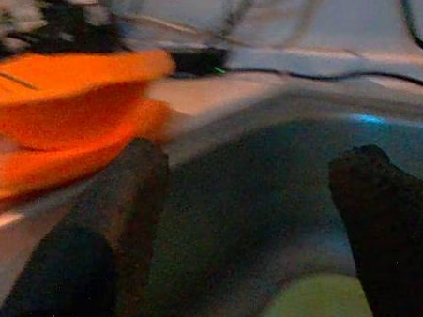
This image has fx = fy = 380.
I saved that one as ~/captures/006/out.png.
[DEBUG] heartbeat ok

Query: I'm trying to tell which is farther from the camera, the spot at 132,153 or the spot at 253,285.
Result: the spot at 253,285
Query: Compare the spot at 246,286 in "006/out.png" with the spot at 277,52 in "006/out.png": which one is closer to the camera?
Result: the spot at 246,286 in "006/out.png"
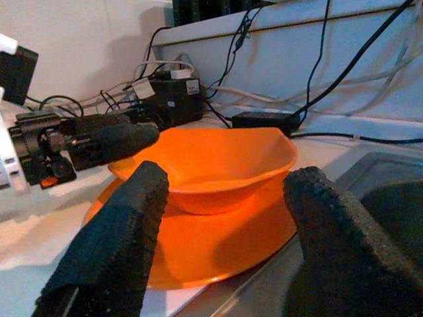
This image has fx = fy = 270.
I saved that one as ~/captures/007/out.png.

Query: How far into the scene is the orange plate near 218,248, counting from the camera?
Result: 0.222 m
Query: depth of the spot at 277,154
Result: 0.302 m
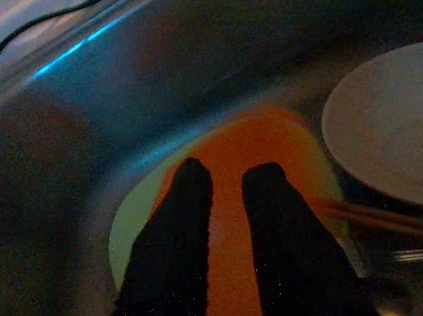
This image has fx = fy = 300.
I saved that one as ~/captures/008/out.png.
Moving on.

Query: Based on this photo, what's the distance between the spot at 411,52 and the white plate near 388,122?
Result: 0.062 m
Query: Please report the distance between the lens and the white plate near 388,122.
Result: 0.244 m
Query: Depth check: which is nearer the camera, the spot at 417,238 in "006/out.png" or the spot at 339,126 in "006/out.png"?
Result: the spot at 417,238 in "006/out.png"
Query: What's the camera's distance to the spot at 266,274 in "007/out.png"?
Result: 0.200 m
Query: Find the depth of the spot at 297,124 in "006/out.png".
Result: 0.370 m
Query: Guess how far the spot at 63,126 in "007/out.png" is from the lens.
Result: 0.229 m
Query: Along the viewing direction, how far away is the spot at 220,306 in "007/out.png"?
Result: 0.179 m
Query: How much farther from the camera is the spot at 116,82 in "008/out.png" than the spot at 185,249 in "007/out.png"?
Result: 0.068 m
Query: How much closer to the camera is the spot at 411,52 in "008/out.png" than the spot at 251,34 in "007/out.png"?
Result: 0.296 m
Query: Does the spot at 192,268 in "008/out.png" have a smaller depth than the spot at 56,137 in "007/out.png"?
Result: yes
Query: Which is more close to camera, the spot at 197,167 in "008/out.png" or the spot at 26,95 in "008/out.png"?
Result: the spot at 197,167 in "008/out.png"
